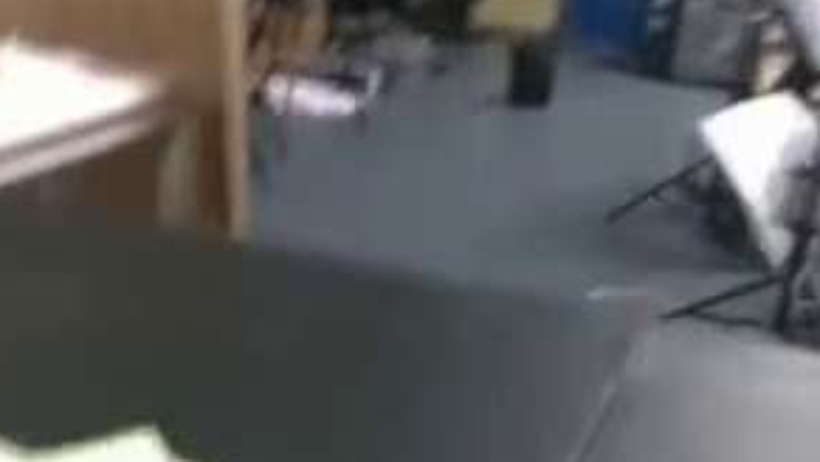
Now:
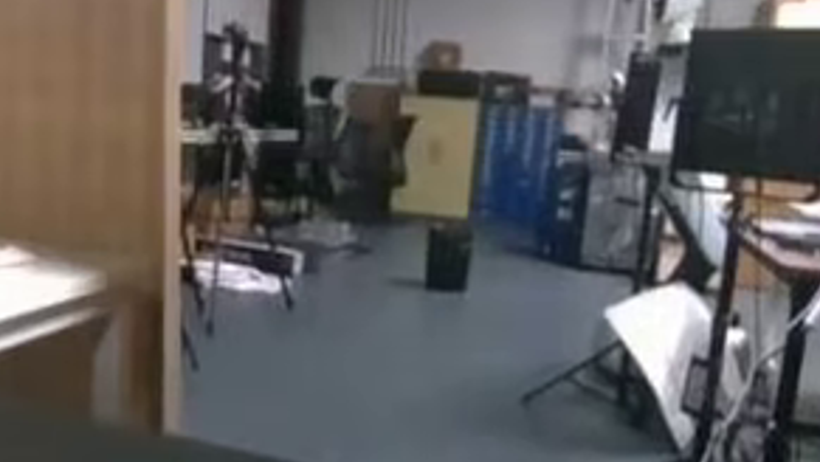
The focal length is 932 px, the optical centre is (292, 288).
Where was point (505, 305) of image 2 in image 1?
[592, 121]
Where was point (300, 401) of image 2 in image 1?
[376, 220]
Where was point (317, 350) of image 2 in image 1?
[393, 169]
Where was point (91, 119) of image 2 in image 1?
out of view
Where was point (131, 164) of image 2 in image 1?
out of view
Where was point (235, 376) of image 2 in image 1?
[310, 196]
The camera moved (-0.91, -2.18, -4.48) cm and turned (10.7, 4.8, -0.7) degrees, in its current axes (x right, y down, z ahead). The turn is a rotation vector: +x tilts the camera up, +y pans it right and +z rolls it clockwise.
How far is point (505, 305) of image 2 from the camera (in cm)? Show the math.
Match in image 1: (592, 121)
Lens distortion: small
With the camera's turn undone = (592, 121) rotated by (-10.7, -4.8, 0.7) degrees = (505, 302)
Parallax in y = 302 - 305 = -3 px, too small to triangulate
Estimated depth: about 496.4 cm
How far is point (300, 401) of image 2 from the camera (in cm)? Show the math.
Match in image 1: (376, 220)
Lens distortion: small
With the camera's turn undone = (376, 220) rotated by (-10.7, -4.8, 0.7) degrees = (297, 395)
Parallax in y = 395 - 401 = -6 px, too small to triangulate
Estimated depth: about 322.9 cm
